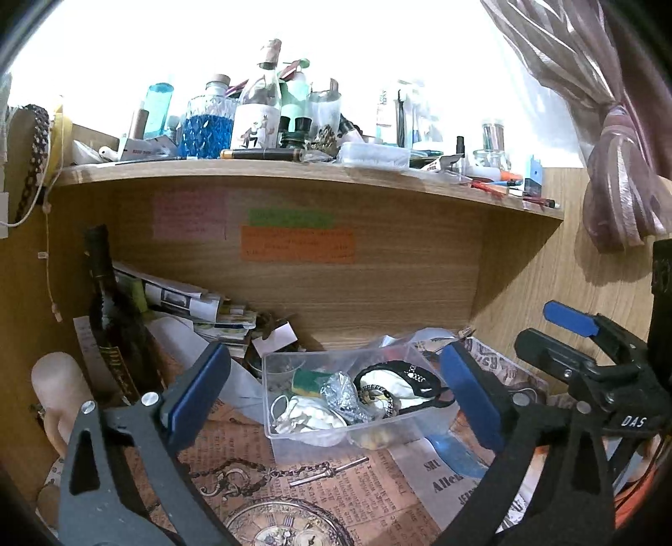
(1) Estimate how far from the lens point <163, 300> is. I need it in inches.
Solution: 11.6
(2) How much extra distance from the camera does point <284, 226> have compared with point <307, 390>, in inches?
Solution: 4.5
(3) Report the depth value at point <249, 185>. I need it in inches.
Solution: 14.4
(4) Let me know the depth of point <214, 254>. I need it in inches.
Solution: 16.7
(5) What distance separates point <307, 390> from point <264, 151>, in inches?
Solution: 11.6
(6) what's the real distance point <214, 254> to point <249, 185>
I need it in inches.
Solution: 5.7
